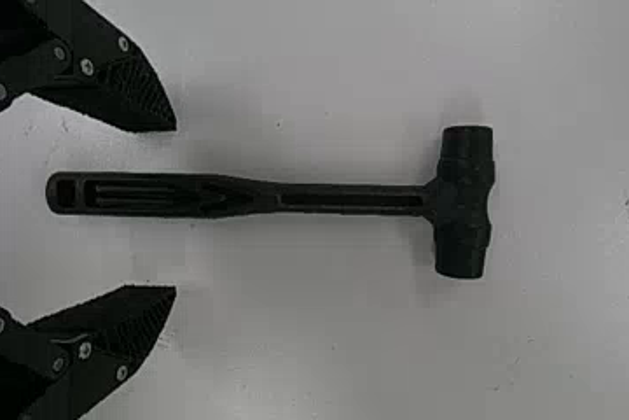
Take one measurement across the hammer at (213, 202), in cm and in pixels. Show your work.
Actual size ≈ 20.0 cm
Endpoints: (48, 202), (486, 202)
Size in the image = 486 - 48 = 438 px
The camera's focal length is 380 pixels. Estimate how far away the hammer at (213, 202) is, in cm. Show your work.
Depth = focal length · actual size / size in the image = 380 · 20.0 / 438 = 17.4 cm
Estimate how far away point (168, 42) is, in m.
0.184
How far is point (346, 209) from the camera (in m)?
0.177
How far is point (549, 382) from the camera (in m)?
0.202
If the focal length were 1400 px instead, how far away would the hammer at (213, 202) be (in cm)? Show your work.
Depth = focal length · actual size / size in the image = 1400 · 20.0 / 438 = 63.9 cm
